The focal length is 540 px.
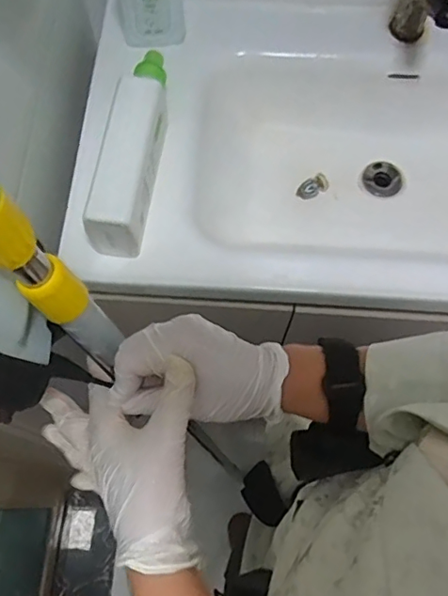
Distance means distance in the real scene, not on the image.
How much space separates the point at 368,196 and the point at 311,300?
0.304m

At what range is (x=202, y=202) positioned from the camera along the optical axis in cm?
84.3

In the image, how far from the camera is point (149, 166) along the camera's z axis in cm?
64.8

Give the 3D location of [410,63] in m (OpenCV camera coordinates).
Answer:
(0.280, -0.352, 0.826)

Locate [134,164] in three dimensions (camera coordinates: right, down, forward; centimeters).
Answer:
(-10.6, -15.6, 63.1)

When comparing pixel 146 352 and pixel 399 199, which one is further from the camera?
pixel 399 199

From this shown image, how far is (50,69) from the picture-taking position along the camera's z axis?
30.85 inches

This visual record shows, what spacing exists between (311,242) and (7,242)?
667 millimetres

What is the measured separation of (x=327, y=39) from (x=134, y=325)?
52.4 cm

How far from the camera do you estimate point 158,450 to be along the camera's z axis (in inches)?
13.33

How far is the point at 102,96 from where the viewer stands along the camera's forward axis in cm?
78.1

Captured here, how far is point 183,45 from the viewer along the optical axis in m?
0.808

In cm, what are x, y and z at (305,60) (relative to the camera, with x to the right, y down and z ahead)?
(12.4, -36.2, 83.4)

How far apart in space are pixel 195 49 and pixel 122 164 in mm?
299

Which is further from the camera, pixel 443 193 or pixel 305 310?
pixel 443 193

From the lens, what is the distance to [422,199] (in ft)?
2.922

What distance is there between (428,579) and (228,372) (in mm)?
178

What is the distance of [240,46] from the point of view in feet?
2.684

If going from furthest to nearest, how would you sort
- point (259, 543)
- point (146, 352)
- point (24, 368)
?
1. point (259, 543)
2. point (146, 352)
3. point (24, 368)

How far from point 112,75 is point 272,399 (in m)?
0.608

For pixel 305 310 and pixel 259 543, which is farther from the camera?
pixel 305 310

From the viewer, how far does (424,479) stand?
26.1cm

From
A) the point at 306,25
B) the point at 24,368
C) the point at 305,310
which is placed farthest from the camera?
the point at 306,25
